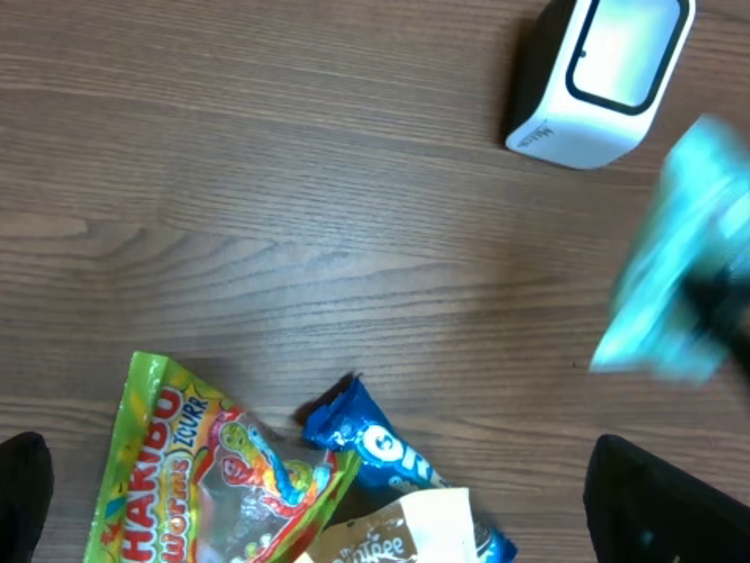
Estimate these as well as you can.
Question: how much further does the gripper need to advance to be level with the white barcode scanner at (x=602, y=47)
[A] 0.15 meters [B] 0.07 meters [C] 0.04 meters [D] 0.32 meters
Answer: D

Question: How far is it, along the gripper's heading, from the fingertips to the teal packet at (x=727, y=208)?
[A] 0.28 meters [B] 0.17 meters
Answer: B

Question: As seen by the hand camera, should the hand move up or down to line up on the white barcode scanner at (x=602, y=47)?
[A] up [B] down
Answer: A

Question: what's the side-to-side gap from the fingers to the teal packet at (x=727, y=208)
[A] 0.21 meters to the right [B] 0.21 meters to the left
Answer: A

